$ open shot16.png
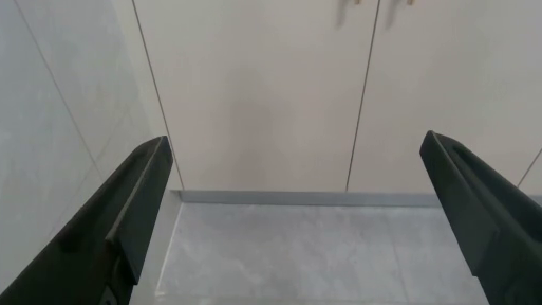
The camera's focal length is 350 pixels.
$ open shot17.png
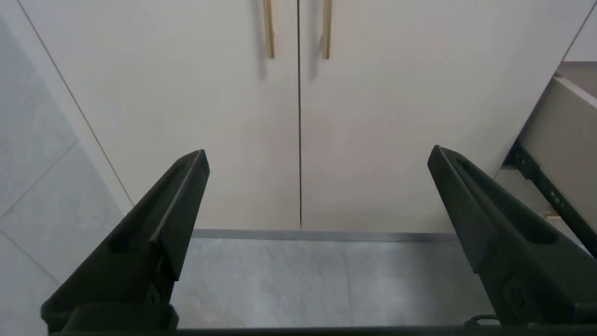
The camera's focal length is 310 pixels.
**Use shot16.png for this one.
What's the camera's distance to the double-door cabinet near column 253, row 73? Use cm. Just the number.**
63.0

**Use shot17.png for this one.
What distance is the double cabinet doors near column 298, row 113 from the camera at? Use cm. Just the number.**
53.2

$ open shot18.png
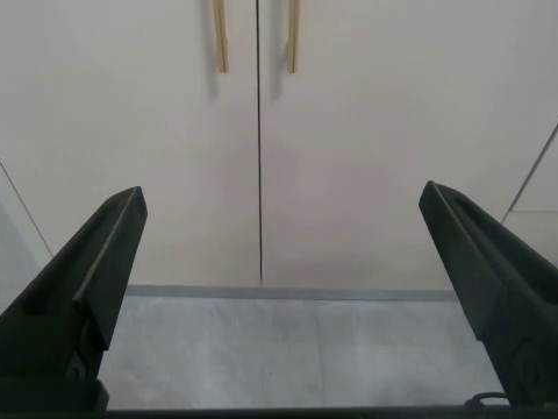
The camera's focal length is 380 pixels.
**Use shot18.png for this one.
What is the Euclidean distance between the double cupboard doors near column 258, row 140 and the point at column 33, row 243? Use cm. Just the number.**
45.3

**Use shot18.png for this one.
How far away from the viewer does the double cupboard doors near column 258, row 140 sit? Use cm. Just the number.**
53.1

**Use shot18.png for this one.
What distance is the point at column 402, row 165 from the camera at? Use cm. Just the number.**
56.9

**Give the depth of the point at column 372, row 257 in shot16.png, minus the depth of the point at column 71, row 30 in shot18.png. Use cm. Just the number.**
39.6

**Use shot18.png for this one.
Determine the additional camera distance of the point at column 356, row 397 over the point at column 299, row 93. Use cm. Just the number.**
21.1

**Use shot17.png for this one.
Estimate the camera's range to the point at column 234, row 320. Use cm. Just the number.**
69.9

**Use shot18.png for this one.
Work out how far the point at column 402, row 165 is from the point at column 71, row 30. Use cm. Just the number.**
47.2

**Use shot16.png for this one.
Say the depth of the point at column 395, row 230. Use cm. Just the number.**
87.2

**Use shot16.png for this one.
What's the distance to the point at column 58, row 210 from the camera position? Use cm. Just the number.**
43.7

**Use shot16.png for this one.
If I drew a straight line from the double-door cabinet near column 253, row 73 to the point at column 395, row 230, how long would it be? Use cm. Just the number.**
55.1

